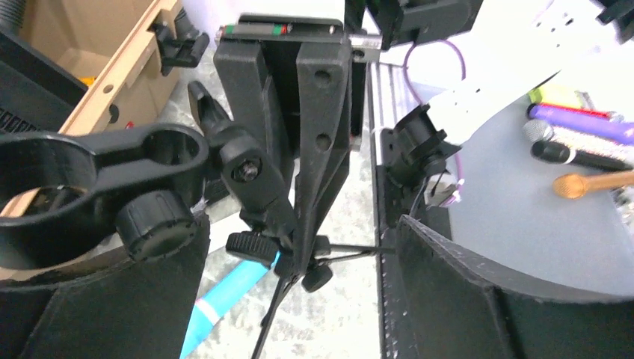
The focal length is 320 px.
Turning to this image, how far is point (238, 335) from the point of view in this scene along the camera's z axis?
40.6 cm

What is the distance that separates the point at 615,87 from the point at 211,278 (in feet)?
3.366

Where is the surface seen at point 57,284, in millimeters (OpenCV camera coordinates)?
(-53, 21, 65)

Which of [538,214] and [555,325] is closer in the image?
[555,325]

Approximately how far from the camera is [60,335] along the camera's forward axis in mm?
63

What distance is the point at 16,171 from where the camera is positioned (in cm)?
7.5

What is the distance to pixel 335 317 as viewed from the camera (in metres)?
0.439

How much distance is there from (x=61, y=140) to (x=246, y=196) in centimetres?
5.7

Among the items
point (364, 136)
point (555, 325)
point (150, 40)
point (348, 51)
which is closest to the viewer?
point (555, 325)

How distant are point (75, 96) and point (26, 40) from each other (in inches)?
5.69

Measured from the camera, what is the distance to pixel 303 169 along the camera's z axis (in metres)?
0.166

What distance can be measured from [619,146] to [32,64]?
1038 mm

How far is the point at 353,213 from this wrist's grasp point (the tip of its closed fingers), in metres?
0.380

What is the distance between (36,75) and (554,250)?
83.3 cm

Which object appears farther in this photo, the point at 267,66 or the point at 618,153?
the point at 618,153

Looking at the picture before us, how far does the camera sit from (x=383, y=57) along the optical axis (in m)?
0.709

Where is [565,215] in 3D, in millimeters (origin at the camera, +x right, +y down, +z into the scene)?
(469, 64, 600)

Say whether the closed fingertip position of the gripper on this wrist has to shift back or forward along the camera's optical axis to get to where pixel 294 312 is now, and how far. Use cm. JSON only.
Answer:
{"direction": "forward", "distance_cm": 28.2}

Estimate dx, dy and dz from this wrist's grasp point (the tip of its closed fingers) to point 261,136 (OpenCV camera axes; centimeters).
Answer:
(-2.2, -4.0, 1.5)

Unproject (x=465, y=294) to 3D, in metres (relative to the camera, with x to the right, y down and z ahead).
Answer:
(0.038, 0.028, 0.081)

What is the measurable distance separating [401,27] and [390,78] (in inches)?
20.24

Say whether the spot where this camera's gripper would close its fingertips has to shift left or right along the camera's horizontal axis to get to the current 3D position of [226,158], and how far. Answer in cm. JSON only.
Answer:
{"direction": "left", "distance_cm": 2.2}

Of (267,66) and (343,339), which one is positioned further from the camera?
(343,339)

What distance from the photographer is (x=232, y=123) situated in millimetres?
106

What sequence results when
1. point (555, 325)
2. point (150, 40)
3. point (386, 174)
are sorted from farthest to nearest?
1. point (386, 174)
2. point (150, 40)
3. point (555, 325)

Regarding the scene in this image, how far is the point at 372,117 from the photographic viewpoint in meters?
0.635

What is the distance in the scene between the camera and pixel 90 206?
73 millimetres
